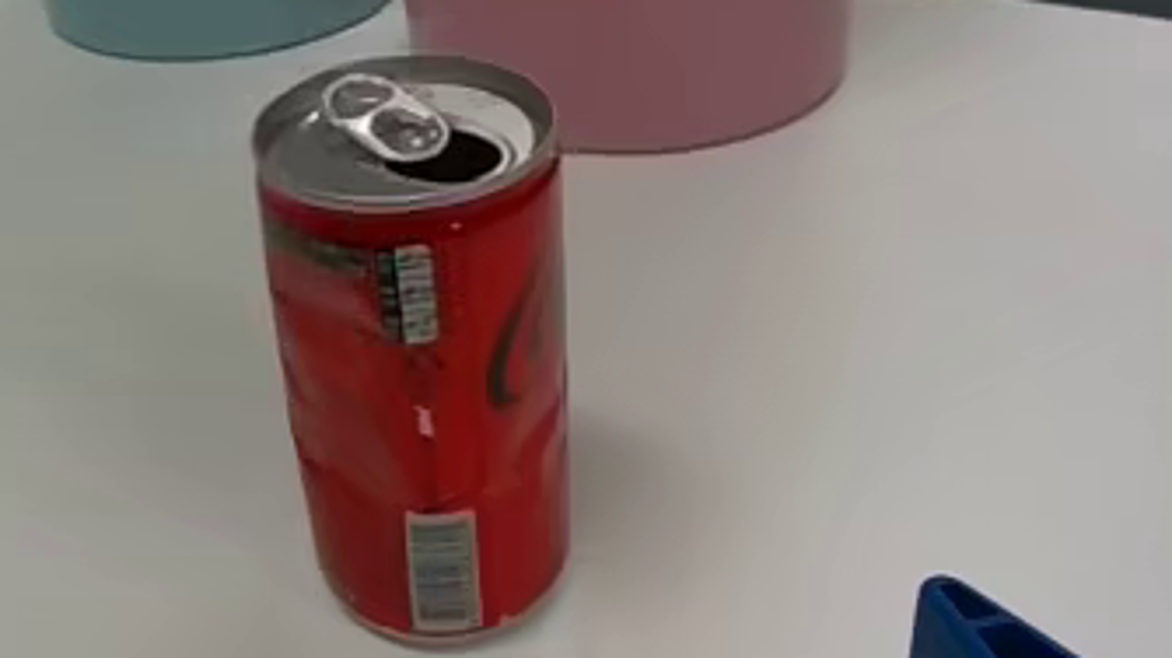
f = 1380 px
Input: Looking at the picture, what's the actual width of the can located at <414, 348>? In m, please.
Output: 0.052 m.
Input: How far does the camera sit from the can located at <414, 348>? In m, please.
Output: 0.227 m.
